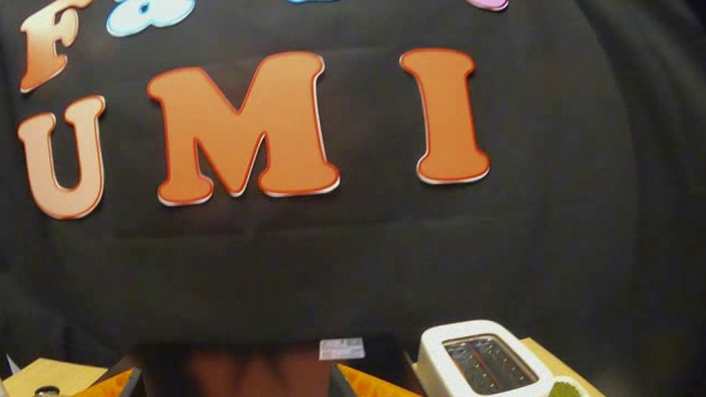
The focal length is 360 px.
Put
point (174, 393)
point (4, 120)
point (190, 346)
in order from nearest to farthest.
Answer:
1. point (174, 393)
2. point (190, 346)
3. point (4, 120)

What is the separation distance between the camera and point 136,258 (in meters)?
0.596

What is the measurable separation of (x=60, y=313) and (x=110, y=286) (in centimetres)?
20.0

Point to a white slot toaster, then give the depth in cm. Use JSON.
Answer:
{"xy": [481, 367], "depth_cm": 33.4}

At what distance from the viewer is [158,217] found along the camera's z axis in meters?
0.599

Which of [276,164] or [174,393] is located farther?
[276,164]

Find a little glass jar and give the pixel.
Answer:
(47, 396)

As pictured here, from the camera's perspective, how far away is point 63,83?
0.577m

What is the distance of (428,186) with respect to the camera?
64.2cm

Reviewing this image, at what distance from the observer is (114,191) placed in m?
0.591

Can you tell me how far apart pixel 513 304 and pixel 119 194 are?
32.71 inches

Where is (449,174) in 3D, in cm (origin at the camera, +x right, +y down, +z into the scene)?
(17.9, -5.0, 64.6)

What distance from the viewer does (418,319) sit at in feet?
2.111

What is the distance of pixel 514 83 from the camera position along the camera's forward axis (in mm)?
662

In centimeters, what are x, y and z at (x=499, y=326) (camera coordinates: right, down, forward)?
(20.3, 17.7, 41.7)

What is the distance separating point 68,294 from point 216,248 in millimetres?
394

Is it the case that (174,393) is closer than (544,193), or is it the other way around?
(174,393)

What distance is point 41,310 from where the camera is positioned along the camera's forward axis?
0.579 m

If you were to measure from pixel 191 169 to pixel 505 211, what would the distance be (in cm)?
59.6

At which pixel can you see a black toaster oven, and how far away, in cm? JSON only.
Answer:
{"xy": [236, 388], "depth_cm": 25.7}
